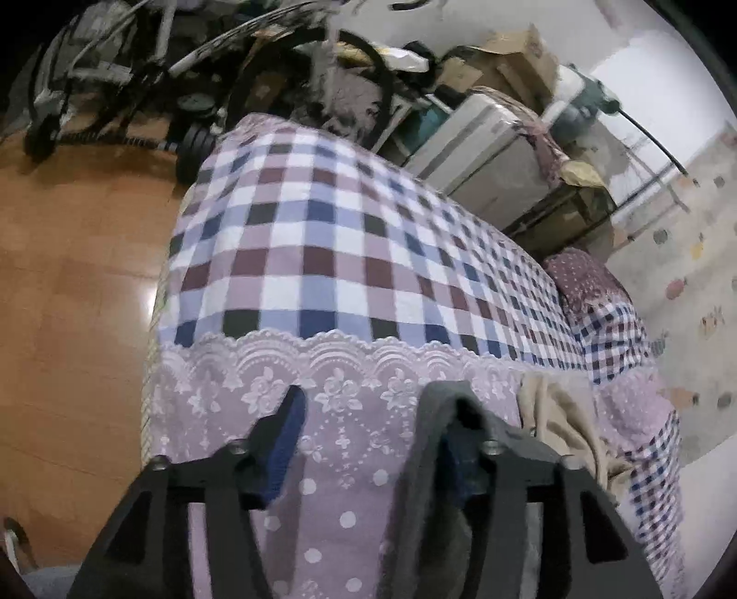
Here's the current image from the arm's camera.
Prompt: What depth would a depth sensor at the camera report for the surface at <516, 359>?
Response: 0.300 metres

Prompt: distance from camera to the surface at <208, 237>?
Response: 0.199 metres

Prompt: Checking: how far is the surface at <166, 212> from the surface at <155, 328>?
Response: 0.760 metres

